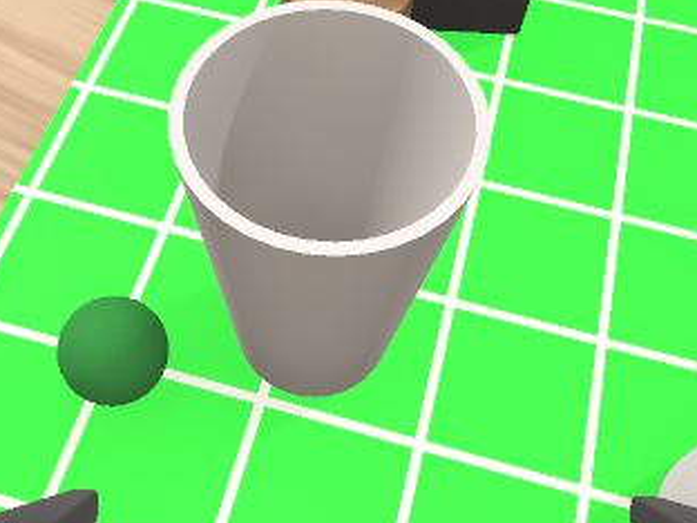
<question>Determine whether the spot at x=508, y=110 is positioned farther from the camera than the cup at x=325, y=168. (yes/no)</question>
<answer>yes</answer>
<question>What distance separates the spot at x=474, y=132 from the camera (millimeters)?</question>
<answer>178 mm</answer>
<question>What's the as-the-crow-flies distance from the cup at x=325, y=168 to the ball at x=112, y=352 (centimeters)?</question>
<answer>7.5 cm</answer>
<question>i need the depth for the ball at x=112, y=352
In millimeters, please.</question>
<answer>225 mm</answer>
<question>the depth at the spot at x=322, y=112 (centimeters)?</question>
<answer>21.7 cm</answer>
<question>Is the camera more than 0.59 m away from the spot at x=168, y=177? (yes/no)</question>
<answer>no</answer>
